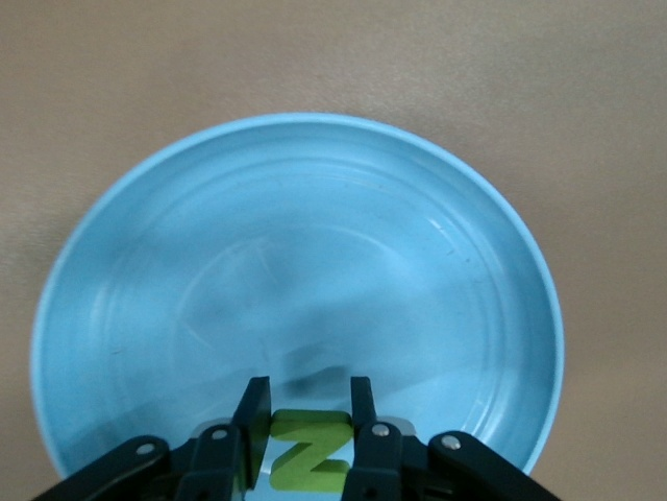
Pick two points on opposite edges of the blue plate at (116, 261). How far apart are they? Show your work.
Physical size ≈ 18.2 cm
Opposite edges: (40, 296), (556, 292)
Apparent size = √((556 - 40)² + (296 - 292)²) = 516 px
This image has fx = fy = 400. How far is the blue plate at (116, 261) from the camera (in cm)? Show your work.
Distance from the camera = focal length · physical size / apparent size = 400 · 18.2 / 516 = 14.1 cm
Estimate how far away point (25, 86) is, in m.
0.149
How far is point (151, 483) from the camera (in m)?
0.103
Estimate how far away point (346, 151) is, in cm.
14.5
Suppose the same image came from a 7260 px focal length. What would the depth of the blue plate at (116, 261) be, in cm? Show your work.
Distance from the camera = focal length · physical size / apparent size = 7260 · 18.2 / 516 = 256.1 cm
